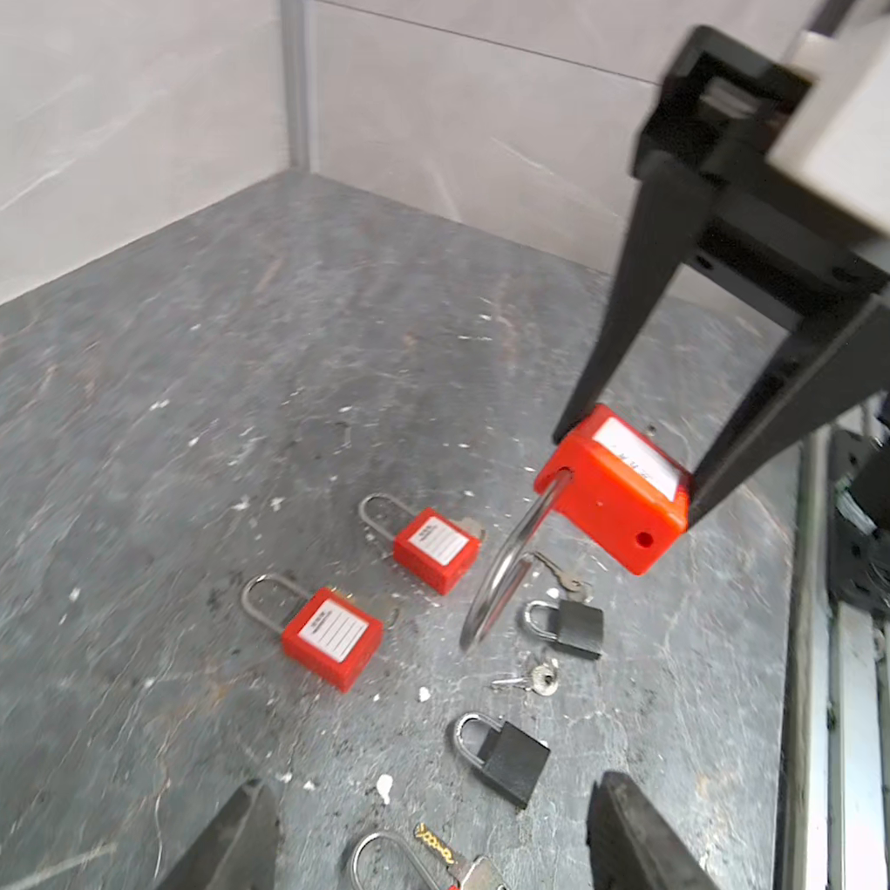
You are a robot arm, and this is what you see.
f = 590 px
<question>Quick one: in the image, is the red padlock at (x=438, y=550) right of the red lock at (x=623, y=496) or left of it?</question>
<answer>Left</answer>
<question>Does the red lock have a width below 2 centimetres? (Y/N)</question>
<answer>N</answer>
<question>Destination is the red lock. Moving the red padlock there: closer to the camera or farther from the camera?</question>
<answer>Closer</answer>
